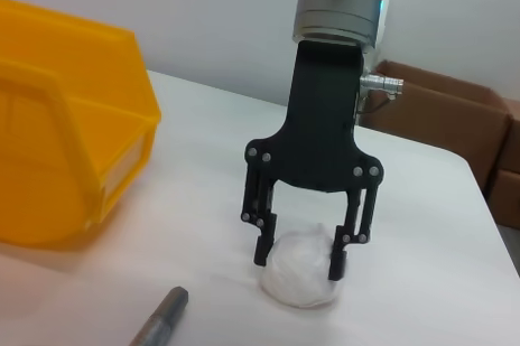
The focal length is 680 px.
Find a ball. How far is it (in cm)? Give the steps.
Location: (299, 277)
Opposite edges: (291, 230), (303, 308)
Size in the image = sqrt((303 - 291)^2 + (308 - 230)^2) = 79 px
Physical size: about 5.0 cm
Depth = focal length * physical size / size in the image = 680 * 5.0 / 79 = 43.0 cm
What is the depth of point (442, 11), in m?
2.949
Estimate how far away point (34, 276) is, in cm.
40.6
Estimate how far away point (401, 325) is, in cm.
44.9
